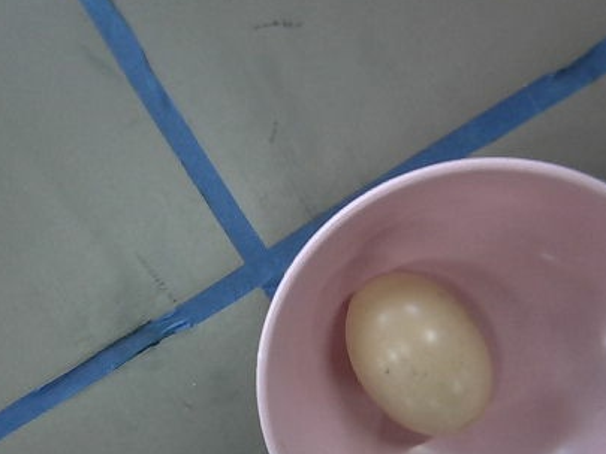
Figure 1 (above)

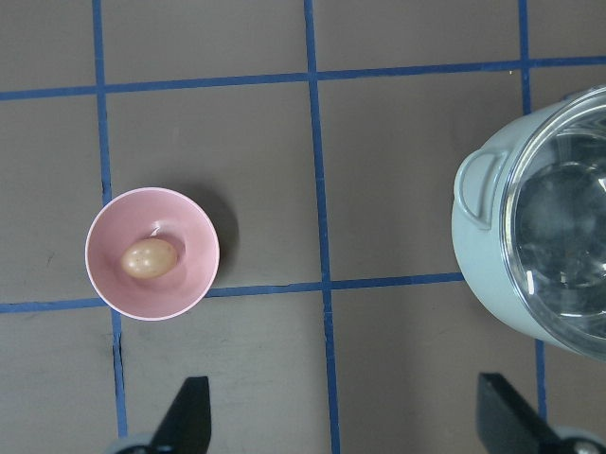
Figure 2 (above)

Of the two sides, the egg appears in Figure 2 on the left.
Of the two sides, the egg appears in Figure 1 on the right.
